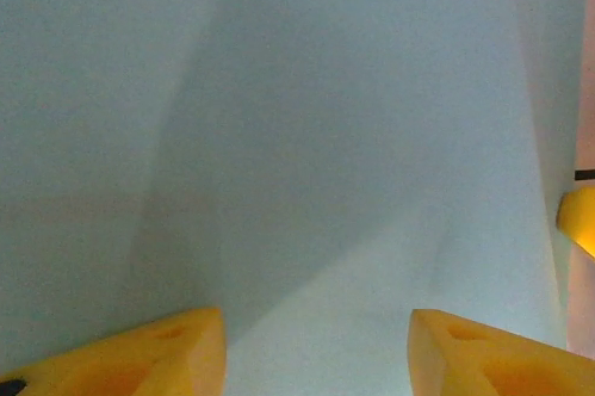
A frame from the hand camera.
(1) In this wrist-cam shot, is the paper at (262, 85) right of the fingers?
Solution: No.
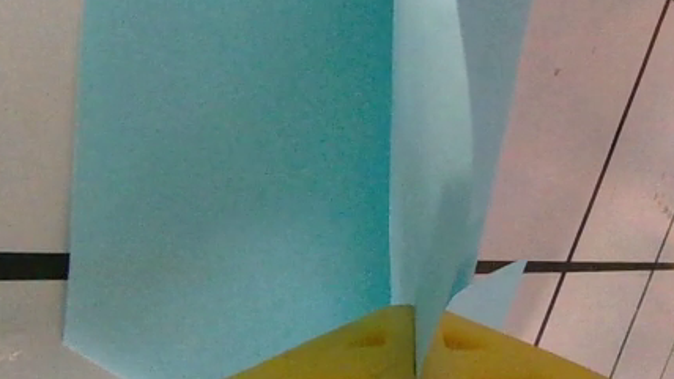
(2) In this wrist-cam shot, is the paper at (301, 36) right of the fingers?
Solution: No.
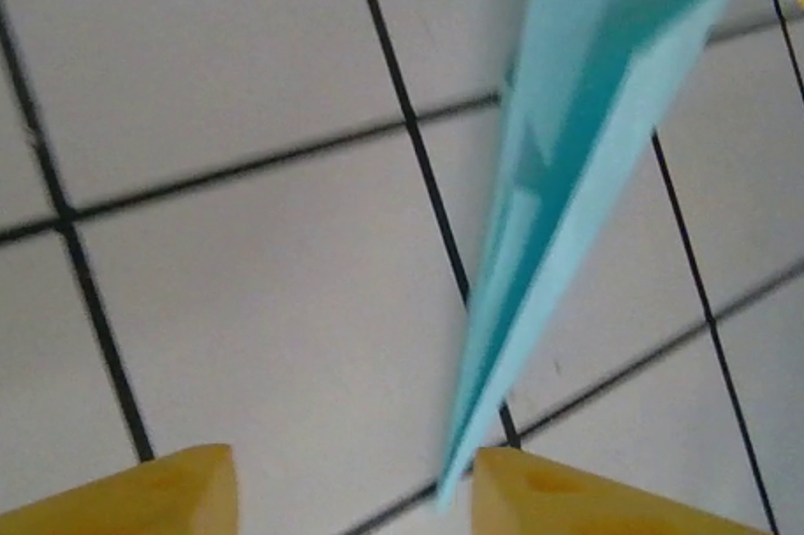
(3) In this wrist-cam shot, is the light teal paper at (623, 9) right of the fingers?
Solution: Yes.
